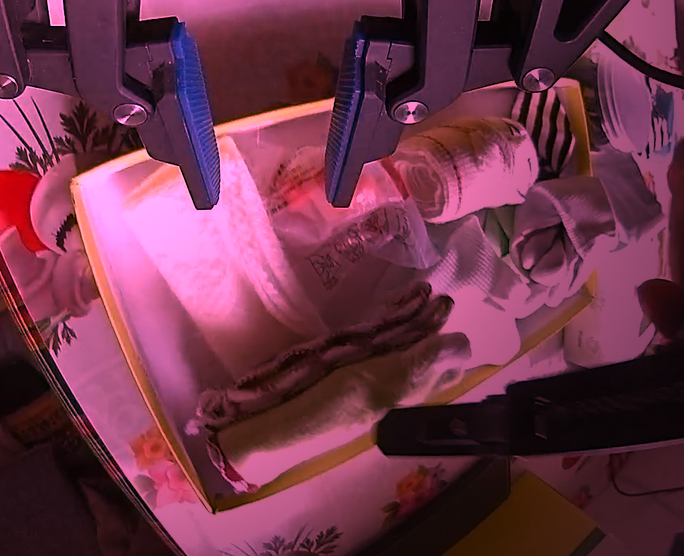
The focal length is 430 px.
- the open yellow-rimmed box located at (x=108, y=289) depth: 13.3 centimeters.
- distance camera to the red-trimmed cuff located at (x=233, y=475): 14.6 centimeters.
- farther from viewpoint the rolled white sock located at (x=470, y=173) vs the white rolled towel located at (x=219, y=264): The rolled white sock.
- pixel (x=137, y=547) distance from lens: 30.8 centimeters.
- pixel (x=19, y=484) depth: 31.6 centimeters.
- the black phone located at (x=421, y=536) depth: 28.7 centimeters.
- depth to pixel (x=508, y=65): 7.7 centimeters.
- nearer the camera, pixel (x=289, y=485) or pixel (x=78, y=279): Pixel (x=78, y=279).
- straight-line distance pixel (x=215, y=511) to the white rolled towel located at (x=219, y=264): 11.0 centimeters.
